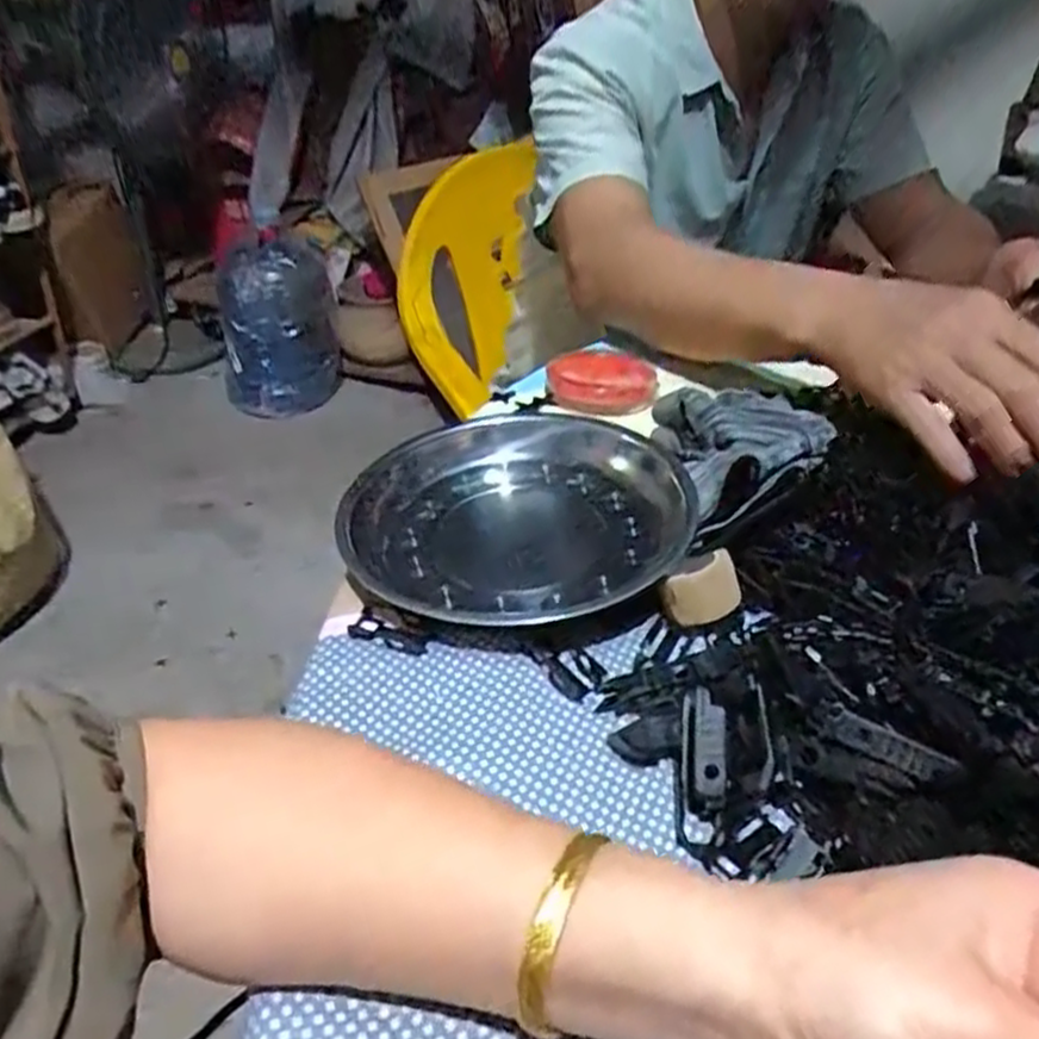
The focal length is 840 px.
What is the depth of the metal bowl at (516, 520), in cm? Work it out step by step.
Edge pixels: (336, 516), (699, 516)
Actual span ≈ 19.1 cm
Span in the image = 699 − 336 = 363 px
Distance from the camera = focal length × actual span / span in the image = 840 × 19.1 / 363 = 44.2 cm
